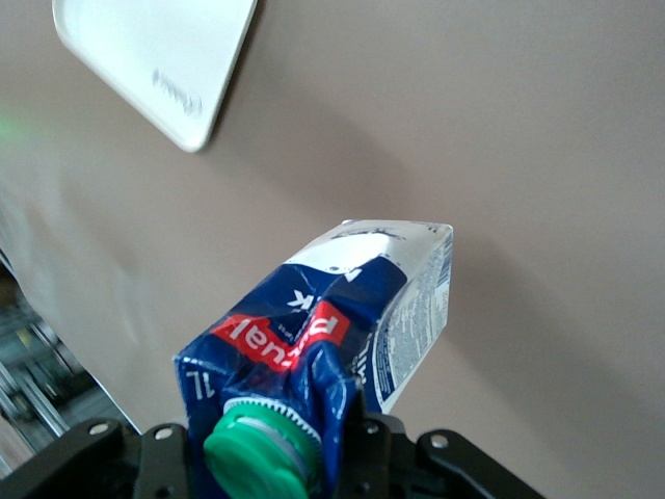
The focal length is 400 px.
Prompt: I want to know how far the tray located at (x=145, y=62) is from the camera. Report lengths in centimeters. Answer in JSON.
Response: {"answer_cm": 48.9}

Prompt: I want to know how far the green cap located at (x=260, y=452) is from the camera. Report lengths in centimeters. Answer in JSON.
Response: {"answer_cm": 10.5}

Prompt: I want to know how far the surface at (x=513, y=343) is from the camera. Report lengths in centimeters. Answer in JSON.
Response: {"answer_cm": 37.0}

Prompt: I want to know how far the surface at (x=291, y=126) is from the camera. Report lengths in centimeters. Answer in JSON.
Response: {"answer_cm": 41.8}

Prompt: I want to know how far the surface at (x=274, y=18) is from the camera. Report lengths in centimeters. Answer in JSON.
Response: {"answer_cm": 39.0}

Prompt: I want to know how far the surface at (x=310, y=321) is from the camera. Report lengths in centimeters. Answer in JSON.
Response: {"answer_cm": 13.6}

